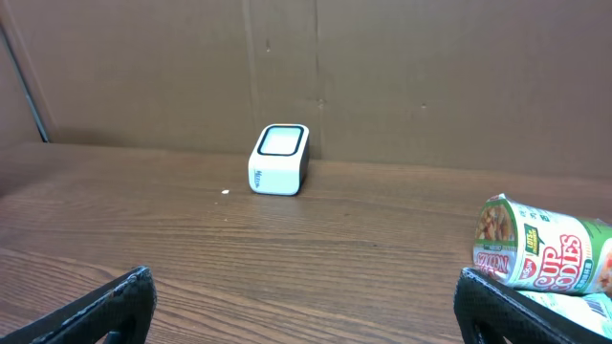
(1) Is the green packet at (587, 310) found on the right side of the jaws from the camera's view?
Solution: Yep.
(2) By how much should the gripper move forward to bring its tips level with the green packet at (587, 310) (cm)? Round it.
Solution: 12 cm.
